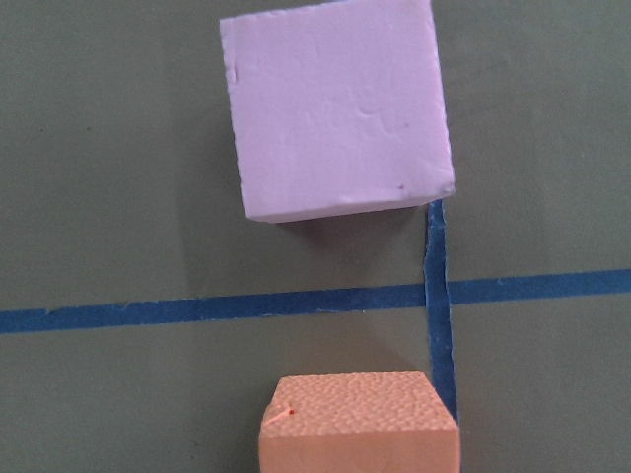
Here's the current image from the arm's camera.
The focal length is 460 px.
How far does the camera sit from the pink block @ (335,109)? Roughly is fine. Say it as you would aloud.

Five inches

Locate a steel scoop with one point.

No steel scoop in this image

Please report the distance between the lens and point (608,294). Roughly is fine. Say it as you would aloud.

Seven inches

